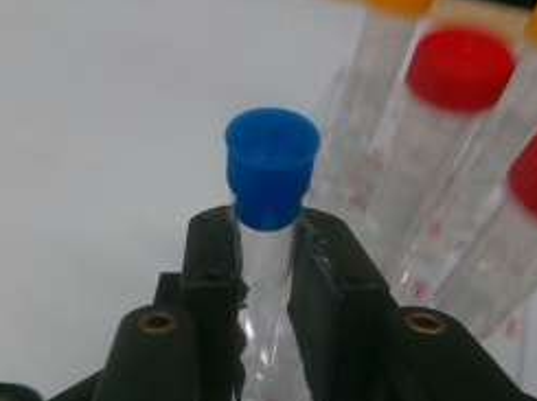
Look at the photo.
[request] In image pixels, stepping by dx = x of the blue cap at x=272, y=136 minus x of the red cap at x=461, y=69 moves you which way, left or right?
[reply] left
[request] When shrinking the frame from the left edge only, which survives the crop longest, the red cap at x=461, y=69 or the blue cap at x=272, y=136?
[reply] the red cap
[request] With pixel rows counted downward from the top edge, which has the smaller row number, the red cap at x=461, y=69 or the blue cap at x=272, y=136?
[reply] the red cap
